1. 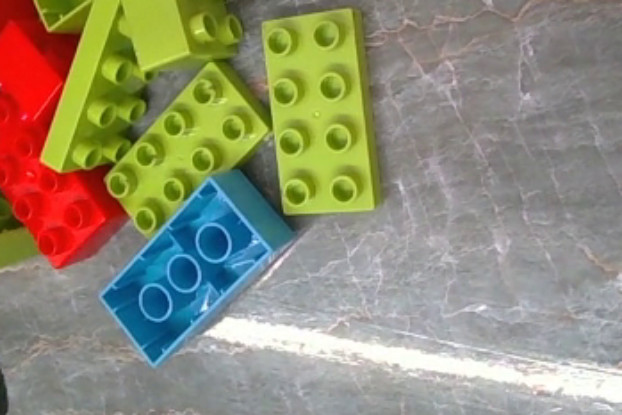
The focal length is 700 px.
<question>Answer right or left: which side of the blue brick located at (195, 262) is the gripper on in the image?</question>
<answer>Right.</answer>
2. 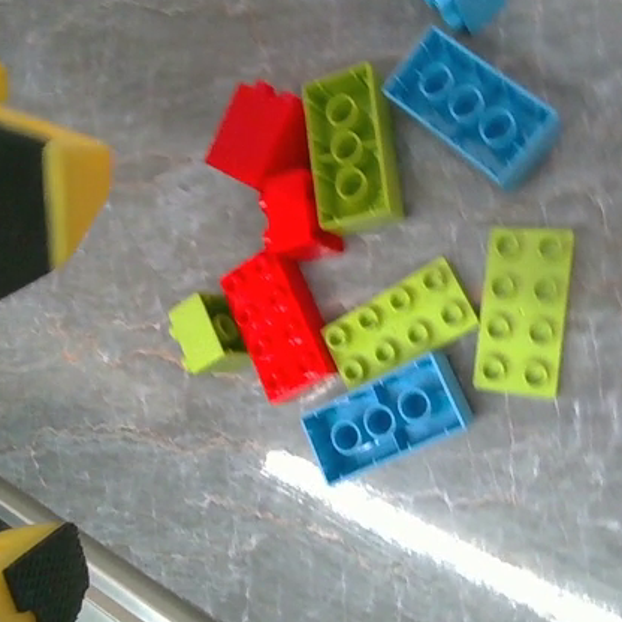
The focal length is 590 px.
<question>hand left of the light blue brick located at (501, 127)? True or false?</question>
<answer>True.</answer>
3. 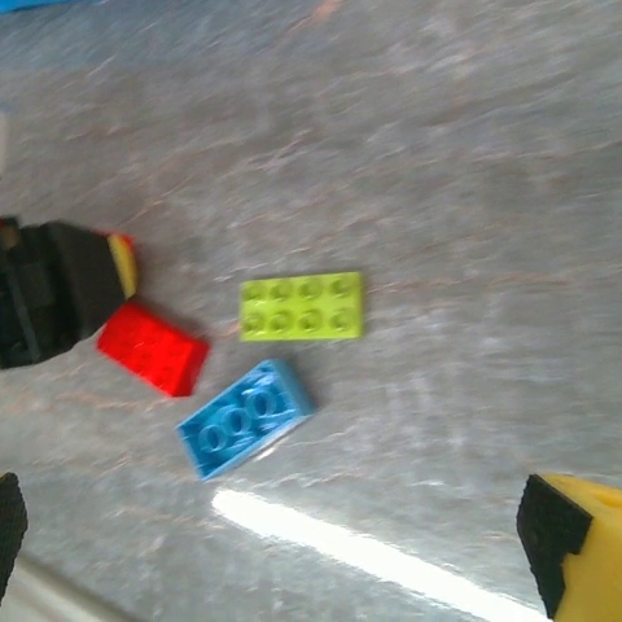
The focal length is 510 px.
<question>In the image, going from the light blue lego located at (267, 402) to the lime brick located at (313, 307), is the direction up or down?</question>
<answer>Up.</answer>
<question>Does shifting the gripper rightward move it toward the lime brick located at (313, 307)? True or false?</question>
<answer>True.</answer>
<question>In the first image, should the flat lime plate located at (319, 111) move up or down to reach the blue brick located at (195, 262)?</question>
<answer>Down.</answer>
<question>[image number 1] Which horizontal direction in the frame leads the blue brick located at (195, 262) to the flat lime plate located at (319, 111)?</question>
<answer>Right.</answer>
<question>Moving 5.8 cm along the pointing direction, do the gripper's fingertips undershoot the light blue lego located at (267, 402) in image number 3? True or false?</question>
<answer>True.</answer>
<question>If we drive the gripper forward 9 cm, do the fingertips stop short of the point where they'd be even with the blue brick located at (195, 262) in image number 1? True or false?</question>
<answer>True.</answer>
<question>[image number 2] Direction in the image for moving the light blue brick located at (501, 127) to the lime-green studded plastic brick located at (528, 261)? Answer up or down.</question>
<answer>Down.</answer>
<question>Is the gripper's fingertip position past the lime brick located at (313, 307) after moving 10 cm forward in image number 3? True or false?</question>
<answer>False.</answer>
